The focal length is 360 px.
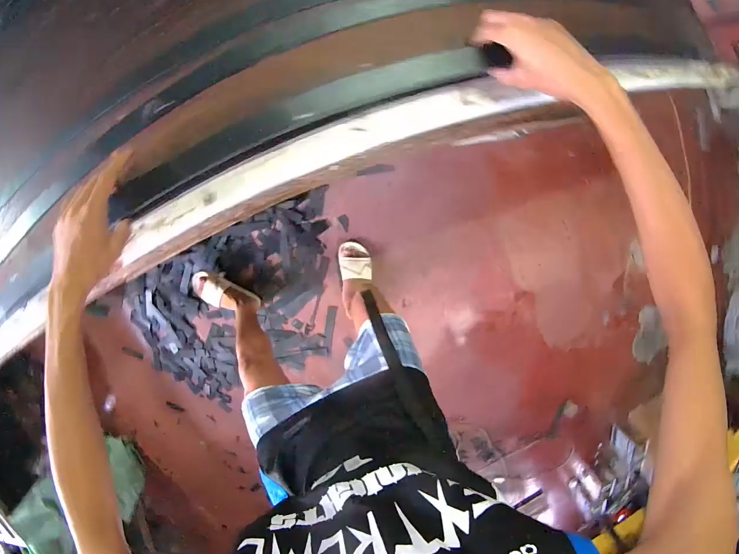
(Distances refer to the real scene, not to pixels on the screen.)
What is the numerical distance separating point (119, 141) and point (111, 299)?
1.070m

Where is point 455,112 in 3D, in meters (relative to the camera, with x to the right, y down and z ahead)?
(0.094, -0.182, 0.358)

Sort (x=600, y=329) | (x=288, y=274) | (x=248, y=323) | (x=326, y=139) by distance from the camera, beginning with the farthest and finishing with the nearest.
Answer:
(x=600, y=329), (x=288, y=274), (x=248, y=323), (x=326, y=139)

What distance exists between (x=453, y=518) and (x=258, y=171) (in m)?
0.385

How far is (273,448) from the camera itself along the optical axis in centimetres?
53.0

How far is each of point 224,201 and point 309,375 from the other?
983mm

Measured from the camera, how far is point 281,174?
366 mm

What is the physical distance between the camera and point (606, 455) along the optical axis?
1.473 meters

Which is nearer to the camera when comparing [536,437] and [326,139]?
[326,139]

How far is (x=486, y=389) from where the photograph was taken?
138.6 cm

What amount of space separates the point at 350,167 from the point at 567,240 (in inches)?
34.49

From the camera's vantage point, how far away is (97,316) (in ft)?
3.722

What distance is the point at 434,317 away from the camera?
1.307 m

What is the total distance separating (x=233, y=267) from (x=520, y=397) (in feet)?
4.197

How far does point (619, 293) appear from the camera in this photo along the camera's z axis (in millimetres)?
1338

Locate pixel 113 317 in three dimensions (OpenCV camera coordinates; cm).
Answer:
(-101.3, 14.1, 114.9)

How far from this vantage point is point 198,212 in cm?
36.9

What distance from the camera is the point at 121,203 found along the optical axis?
335 millimetres

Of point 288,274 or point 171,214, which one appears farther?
point 288,274

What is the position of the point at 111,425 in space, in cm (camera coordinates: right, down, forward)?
(-119.6, 66.2, 123.5)

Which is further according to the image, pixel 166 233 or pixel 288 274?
pixel 288 274

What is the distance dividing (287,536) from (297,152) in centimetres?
39.3

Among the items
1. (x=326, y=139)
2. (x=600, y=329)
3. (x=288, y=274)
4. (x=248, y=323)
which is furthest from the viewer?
(x=600, y=329)
